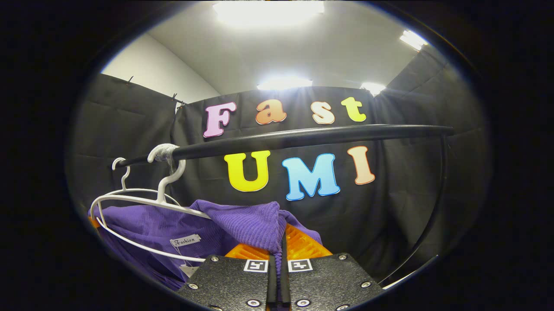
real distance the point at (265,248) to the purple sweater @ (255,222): 3.6 centimeters
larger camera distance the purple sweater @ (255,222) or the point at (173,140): the point at (173,140)
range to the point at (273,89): 103.1 centimeters
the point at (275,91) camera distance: 102.5 centimeters
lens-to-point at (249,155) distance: 91.4 centimeters
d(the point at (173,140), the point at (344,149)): 140.5 centimeters
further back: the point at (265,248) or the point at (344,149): the point at (344,149)
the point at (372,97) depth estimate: 98.6 centimeters
